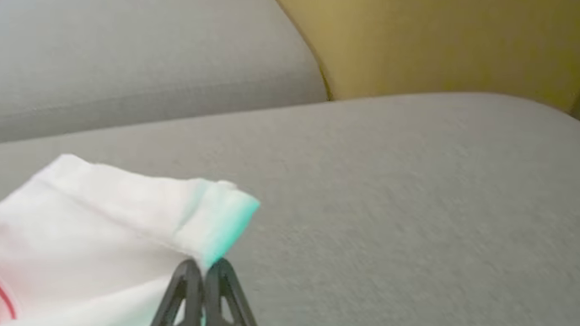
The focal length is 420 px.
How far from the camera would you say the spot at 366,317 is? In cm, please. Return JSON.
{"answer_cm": 22.0}
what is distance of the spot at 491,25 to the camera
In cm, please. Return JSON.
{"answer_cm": 50.9}
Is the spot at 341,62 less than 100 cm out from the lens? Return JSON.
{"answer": true}
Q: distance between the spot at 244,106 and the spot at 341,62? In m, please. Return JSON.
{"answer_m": 0.143}
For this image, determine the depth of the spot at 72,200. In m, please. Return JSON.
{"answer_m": 0.146}
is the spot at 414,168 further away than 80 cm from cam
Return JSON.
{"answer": false}
